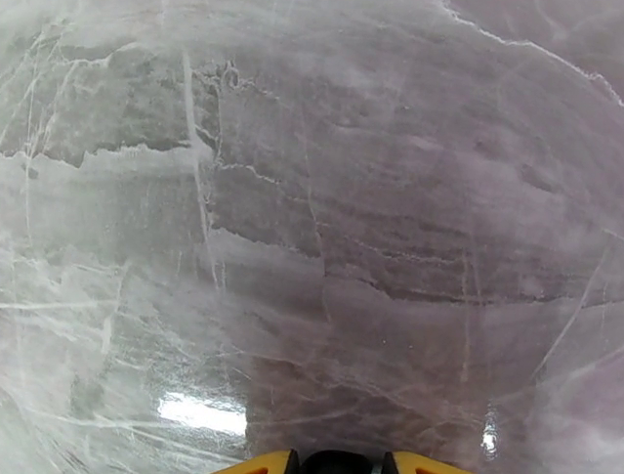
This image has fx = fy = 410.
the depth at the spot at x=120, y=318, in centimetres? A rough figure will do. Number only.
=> 9
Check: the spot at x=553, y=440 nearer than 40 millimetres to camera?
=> Nope.
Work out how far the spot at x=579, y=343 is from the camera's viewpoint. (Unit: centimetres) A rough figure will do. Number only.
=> 7
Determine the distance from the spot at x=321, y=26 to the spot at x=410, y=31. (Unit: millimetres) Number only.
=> 18
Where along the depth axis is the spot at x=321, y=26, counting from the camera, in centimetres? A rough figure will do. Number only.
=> 8
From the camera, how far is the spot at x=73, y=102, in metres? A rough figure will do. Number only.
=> 0.09
